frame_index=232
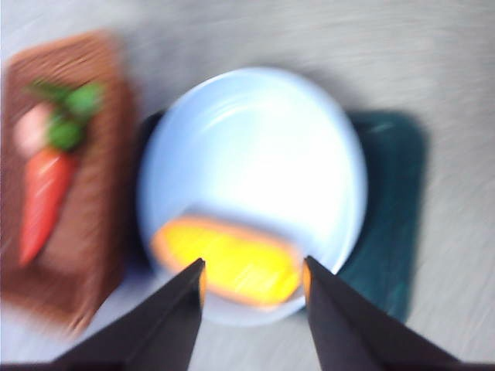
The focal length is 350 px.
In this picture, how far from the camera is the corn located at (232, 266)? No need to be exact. Approx. 0.25 meters.
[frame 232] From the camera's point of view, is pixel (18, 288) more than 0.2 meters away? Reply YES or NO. YES.
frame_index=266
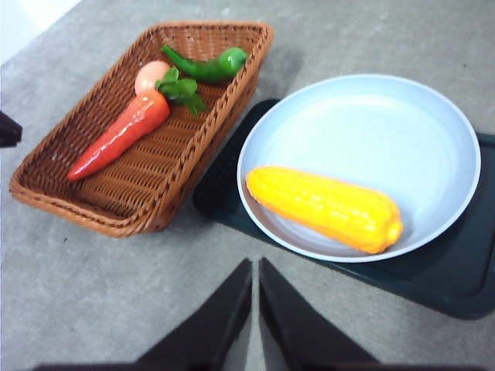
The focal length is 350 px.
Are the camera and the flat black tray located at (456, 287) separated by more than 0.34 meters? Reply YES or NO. NO.
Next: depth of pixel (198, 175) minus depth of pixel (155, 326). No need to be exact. Approx. 0.06 meters.
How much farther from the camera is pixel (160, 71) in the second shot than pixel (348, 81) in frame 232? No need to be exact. 0.15 meters.
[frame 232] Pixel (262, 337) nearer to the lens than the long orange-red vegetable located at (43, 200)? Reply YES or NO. YES.
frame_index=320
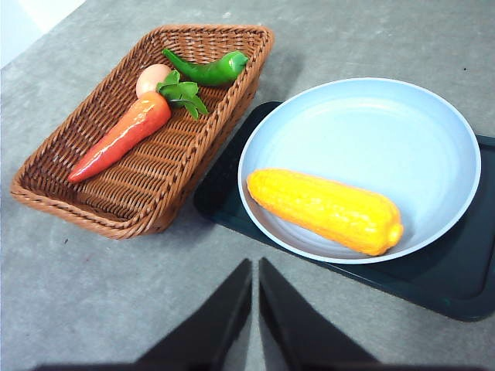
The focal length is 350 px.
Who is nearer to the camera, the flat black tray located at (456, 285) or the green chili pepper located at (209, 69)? The flat black tray.
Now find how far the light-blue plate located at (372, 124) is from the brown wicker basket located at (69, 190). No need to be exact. Approx. 0.33 meters.
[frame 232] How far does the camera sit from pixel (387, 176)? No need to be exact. Approx. 0.25 meters.
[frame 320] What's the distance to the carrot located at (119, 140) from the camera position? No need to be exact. Approx. 0.39 meters.
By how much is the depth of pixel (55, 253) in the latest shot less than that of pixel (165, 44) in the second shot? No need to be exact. 0.10 meters.
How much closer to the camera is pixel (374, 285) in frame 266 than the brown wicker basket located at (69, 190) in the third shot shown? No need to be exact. 0.13 meters.
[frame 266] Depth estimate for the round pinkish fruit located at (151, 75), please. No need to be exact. Approx. 0.42 meters.
